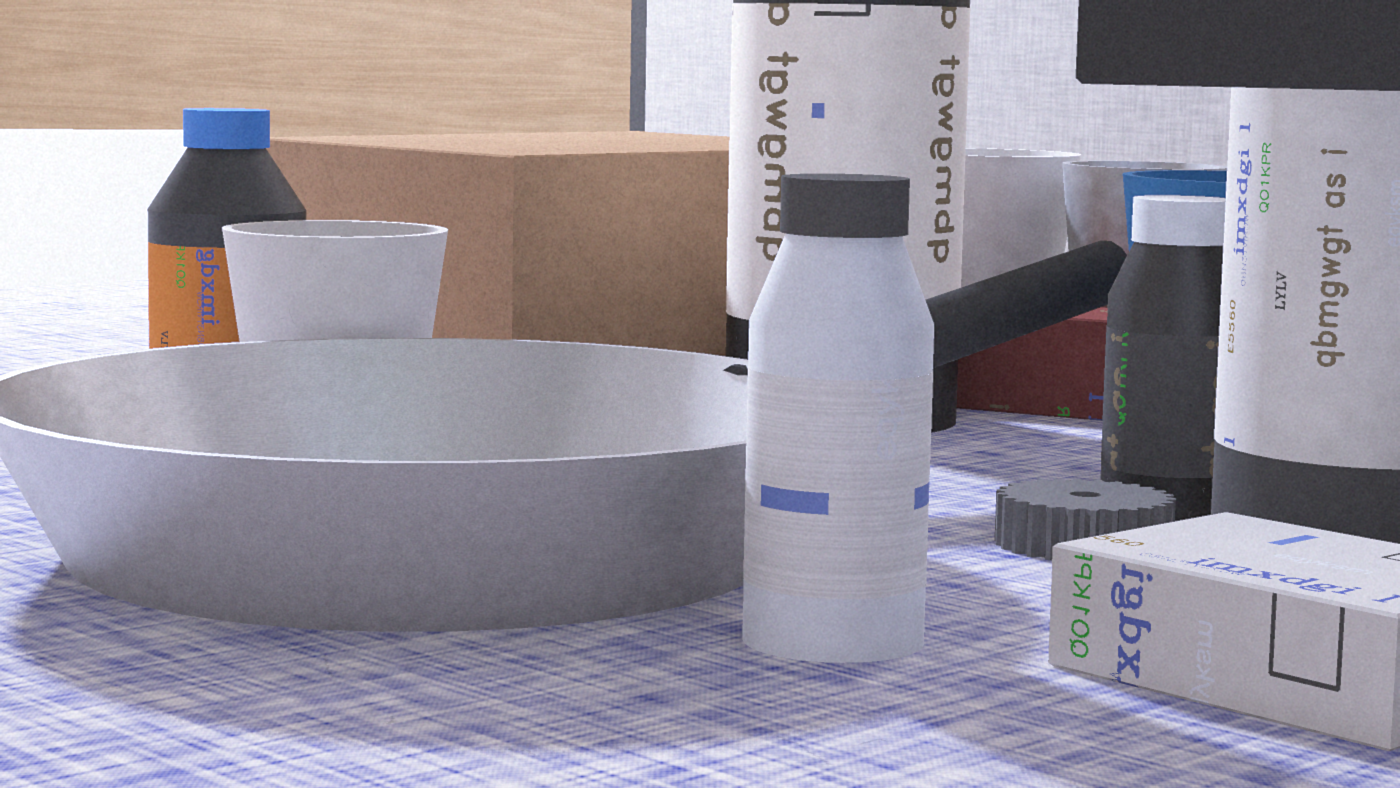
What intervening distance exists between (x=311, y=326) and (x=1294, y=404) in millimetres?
328

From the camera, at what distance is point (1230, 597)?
53.8cm

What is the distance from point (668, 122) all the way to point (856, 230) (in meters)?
1.133

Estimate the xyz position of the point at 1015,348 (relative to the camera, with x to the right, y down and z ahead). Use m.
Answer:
(0.122, -0.018, 0.970)

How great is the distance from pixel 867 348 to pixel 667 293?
0.452 m

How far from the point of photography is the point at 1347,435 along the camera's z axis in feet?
2.030

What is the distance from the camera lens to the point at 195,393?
765 mm

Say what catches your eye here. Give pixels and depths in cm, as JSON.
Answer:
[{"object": "gear", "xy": [1073, 512], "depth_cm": 69.3}, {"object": "box", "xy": [1239, 620], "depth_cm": 53.7}]

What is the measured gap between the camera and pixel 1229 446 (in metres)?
0.646

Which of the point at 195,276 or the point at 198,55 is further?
the point at 198,55

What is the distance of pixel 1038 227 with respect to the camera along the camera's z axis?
106.0 cm

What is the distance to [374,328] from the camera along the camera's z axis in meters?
0.810

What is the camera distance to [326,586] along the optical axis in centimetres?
59.2

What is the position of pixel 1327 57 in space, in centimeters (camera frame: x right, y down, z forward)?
(10.2, -5.5, 40.7)

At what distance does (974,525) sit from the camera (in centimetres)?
74.6

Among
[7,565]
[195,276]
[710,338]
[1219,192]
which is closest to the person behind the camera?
[7,565]

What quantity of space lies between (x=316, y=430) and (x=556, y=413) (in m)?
0.075

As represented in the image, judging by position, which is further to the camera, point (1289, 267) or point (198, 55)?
point (198, 55)
